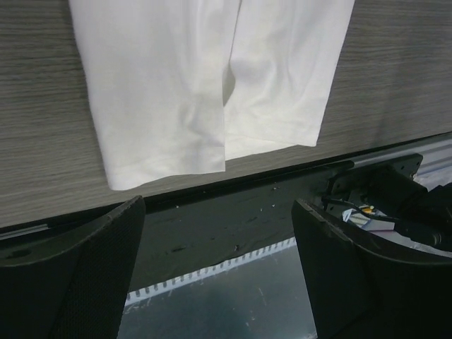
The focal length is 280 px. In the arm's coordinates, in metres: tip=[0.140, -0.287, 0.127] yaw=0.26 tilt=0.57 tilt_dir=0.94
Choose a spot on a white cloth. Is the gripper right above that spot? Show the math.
White cloth: pixel (165, 61)
Going straight down, the gripper lands at: (161, 131)
Gap right in the picture ≈ 0.010 m
Gap up in the picture ≈ 0.056 m
Picture right, in the arm's axes = (cos(yaw), sin(yaw)) = (cos(0.26), sin(0.26)) = (0.966, 0.257)
Picture up, in the arm's axes = (-sin(yaw), cos(yaw)) = (-0.257, 0.966)
Move = gap right × picture right + gap up × picture up = 0.010 × (0.966, 0.257) + 0.056 × (-0.257, 0.966) = (-0.005, 0.057) m
Goal = tip + move = (0.140, -0.287) + (-0.005, 0.057) = (0.135, -0.230) m
Length of the move = √((-0.005)² + 0.057²) = 0.057 m
Lined up (within 0.02 m)? 0.057 ≥ 0.02, so no
